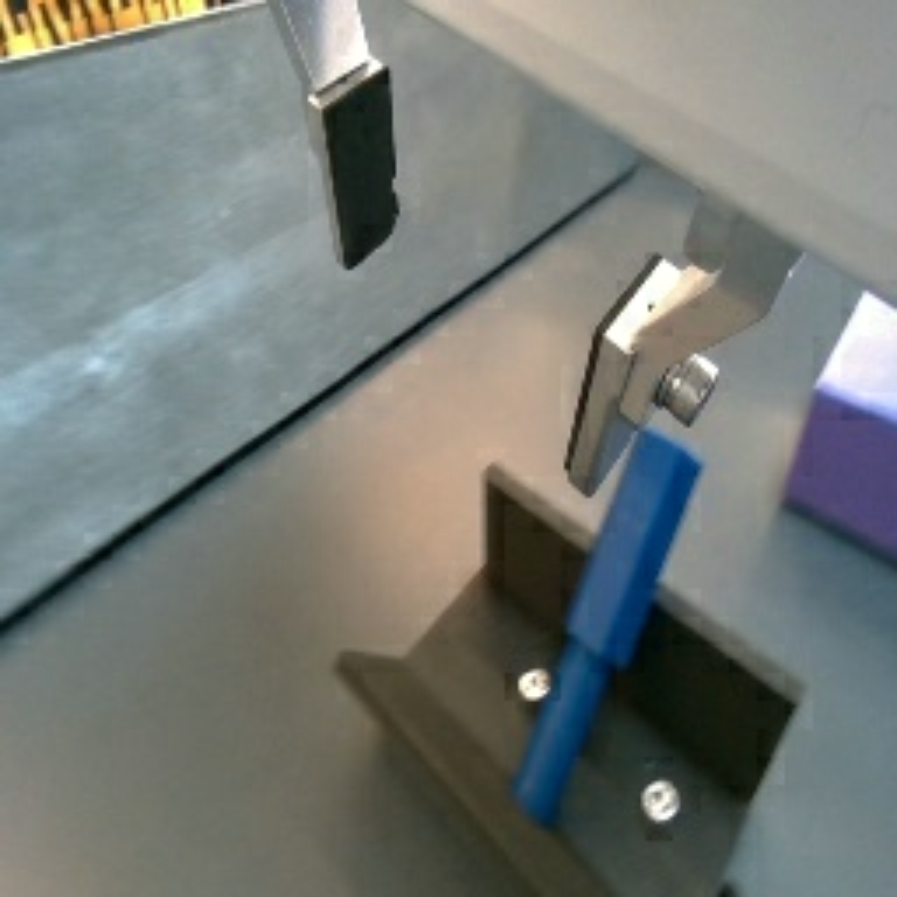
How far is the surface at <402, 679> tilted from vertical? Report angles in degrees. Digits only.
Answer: 39
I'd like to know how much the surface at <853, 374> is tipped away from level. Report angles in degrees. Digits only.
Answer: 1
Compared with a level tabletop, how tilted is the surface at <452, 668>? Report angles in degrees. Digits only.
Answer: 1
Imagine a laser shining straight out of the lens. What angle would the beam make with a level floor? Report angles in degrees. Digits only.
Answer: 39
